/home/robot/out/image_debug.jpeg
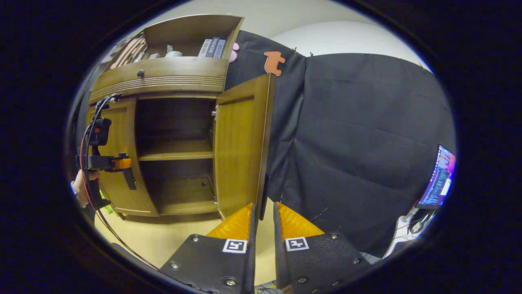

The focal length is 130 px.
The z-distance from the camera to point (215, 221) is 48.5 centimeters.
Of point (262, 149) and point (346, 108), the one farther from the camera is point (346, 108).
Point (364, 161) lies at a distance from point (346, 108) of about 38.8 centimeters.
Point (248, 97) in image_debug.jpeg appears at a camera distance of 18.9 centimeters.
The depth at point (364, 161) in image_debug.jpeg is 57.7 centimeters.
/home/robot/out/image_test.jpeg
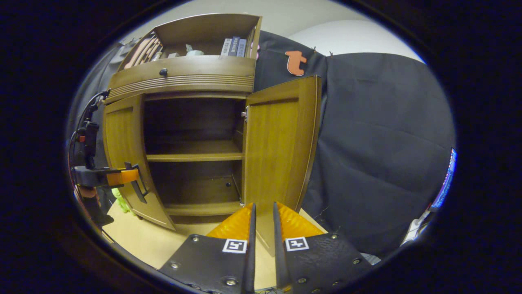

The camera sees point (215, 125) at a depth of 64.6 centimeters.
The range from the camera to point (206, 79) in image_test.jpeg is 29.1 centimeters.
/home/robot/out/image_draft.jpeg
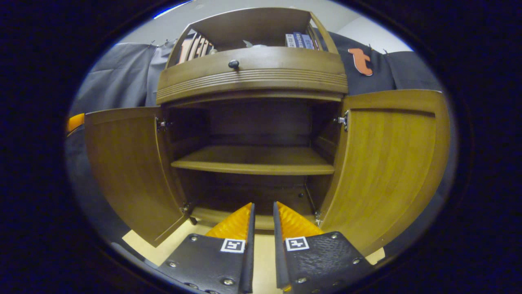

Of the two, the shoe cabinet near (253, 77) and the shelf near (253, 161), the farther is the shelf.
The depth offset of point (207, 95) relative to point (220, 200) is -30.1 centimeters.
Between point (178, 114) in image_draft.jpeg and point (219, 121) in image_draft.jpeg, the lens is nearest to point (178, 114) in image_draft.jpeg.
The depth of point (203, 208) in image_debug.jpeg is 49.7 centimeters.
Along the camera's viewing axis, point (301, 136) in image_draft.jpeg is 59.8 centimeters out.
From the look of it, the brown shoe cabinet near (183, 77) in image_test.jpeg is 26.4 centimeters from the camera.
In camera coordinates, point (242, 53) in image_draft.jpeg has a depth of 23.6 centimeters.
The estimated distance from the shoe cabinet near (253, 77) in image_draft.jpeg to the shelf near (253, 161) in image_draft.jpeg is 27.7 centimeters.
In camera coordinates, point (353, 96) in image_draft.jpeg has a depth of 20.7 centimeters.
